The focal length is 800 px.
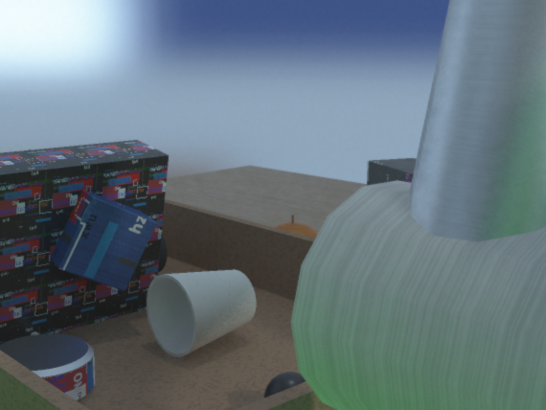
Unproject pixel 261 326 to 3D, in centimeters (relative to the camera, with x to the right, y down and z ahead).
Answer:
(-1.2, 12.1, 79.8)

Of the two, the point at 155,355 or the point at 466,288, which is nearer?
the point at 466,288

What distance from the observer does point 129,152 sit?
0.79 metres

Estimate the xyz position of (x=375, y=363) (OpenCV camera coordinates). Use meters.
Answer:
(0.038, 0.059, 0.300)

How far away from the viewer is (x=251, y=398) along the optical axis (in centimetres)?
64.0

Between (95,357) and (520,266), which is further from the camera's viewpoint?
(95,357)

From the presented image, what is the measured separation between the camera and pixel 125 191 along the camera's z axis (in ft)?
2.53

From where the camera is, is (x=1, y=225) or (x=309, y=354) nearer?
(x=309, y=354)

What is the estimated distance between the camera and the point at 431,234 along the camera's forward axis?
0.30 meters

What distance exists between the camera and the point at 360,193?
0.34 meters

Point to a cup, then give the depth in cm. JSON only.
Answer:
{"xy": [210, 307], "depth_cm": 70.3}

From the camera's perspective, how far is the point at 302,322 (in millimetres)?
326

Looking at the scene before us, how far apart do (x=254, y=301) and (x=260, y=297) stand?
0.455 feet

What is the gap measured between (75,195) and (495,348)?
540mm

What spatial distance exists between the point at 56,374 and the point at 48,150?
240 mm

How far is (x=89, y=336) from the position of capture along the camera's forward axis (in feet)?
2.51

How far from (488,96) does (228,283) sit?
0.47 metres

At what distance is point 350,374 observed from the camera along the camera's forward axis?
31.3cm
